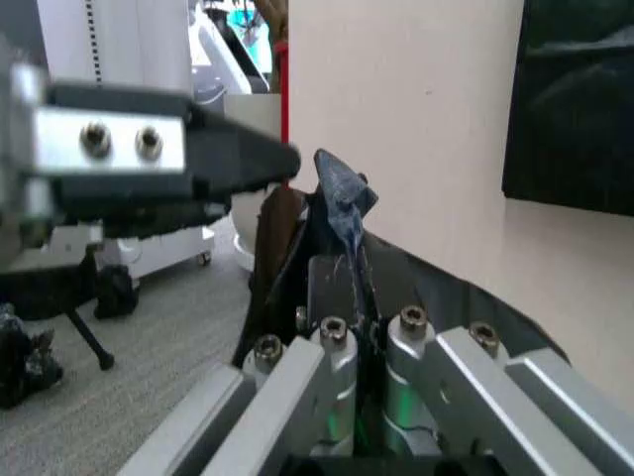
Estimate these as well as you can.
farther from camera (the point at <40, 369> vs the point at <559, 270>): the point at <40, 369>
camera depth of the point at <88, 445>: 61.2 centimetres
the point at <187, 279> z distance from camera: 117.2 centimetres
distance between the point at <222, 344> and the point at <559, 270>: 76.0 centimetres
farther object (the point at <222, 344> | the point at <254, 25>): the point at <254, 25>
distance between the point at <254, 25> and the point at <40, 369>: 203.1 centimetres
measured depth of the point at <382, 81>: 49.8 centimetres
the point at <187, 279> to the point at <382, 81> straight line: 92.7 centimetres
